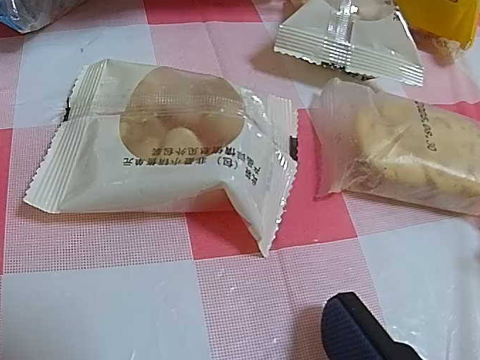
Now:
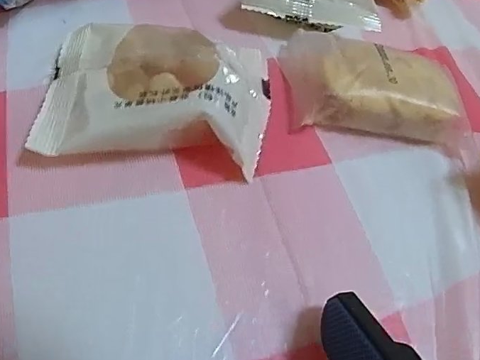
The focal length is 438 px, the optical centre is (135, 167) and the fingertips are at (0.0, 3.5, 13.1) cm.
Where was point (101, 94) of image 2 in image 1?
[112, 146]
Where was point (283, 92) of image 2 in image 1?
[312, 152]
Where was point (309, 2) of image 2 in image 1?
[348, 48]
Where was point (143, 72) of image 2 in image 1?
[160, 123]
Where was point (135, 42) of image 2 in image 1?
[154, 86]
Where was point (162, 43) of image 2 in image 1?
[184, 91]
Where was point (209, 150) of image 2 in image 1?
[224, 217]
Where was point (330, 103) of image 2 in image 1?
[362, 170]
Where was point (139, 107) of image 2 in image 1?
[150, 167]
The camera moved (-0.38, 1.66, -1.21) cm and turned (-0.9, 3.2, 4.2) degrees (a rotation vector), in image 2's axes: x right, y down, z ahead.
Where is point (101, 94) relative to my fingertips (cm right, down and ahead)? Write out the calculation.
Same point in image 1: (112, 146)
Lens distortion: small
Corrected for the turn = (112, 146) rotated by (0.9, -3.2, -4.2) degrees = (86, 142)
Parallax in y = 142 - 94 = 48 px
Pixels from centre = 142 - 167 = -25 px
Depth = (focal length * move down - pixels from centre * move ahead) / parallax = (438 * 1.66 - (-25) * (-1.21)) / 48 = (727.08 - 30.25) / 48 = 696.83 / 48 = 14.5 cm
Right of the camera = (x - centre x) * depth / focal length = (101 - 135) * 14.5 / 438 = -1.1 cm
Down from the camera = (y - centre y) * depth / focal length = (94 - 167) * 14.5 / 438 = -2.4 cm
Offset = (right, down, depth) - fingertips = (-1.1, -2.4, 14.5) - (0.0, 3.5, 13.1) = (-1.1, -5.9, 1.4) cm
Between the fingers? no
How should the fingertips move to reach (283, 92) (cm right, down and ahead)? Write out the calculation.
Same point in image 1: (312, 152)
Lens distortion: large, but it has little effect on this depth
Corrected for the turn = (312, 152) rotated by (0.9, -3.2, -4.2) degrees = (283, 134)
Parallax in y = 134 - 92 = 42 px
Pixels from centre = 134 - 167 = -33 px
Depth = (focal length * move down - pixels from centre * move ahead) / parallax = (438 * 1.66 - (-33) * (-1.21)) / 42 = (727.08 - 39.93) / 42 = 687.15 / 42 = 16.4 cm
Right of the camera ~ 5.9 cm
Down from the camera ~ -3.0 cm
Offset = (right, down, depth) - fingertips = (5.9, -3.0, 16.4) - (0.0, 3.5, 13.1) = (5.9, -6.5, 3.3) cm
Between the fingers? no
